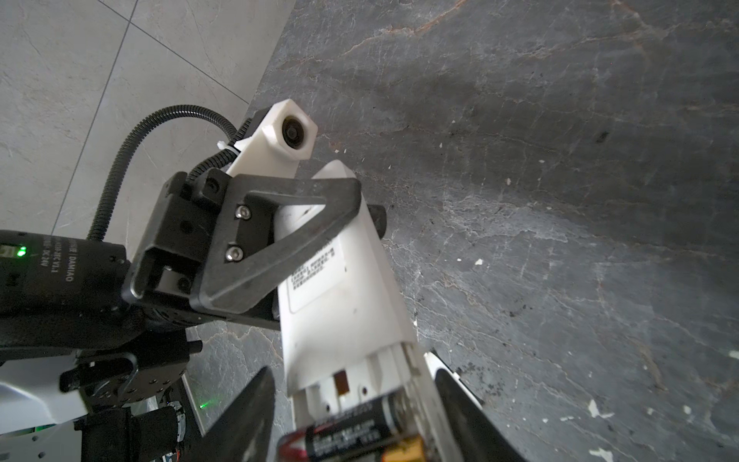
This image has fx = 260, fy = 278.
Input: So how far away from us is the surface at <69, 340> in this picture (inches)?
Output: The surface at <69, 340> appears at a camera distance of 5.4 in.
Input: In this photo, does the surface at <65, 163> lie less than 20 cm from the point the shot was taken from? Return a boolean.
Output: False
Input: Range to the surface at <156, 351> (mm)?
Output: The estimated depth of the surface at <156, 351> from the camera is 189 mm.
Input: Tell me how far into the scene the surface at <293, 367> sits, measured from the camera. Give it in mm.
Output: In this image, the depth of the surface at <293, 367> is roughly 97 mm.
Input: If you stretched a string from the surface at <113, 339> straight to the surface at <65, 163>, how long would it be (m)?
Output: The Euclidean distance from the surface at <113, 339> to the surface at <65, 163> measures 0.460 m.
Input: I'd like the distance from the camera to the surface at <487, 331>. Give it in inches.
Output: The surface at <487, 331> has a depth from the camera of 8.3 in.
